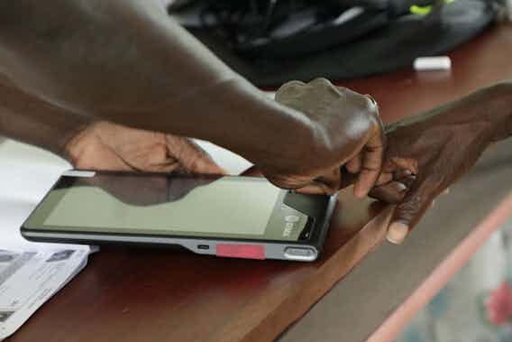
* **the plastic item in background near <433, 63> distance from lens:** 130.7 cm.
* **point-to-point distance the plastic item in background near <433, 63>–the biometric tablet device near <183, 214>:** 44.8 cm.
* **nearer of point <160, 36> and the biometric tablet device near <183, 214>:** Point <160, 36>.
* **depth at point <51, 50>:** 79.4 cm.
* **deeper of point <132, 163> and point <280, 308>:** Point <132, 163>.
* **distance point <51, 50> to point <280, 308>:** 23.0 cm.
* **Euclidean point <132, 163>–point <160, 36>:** 26.3 cm.
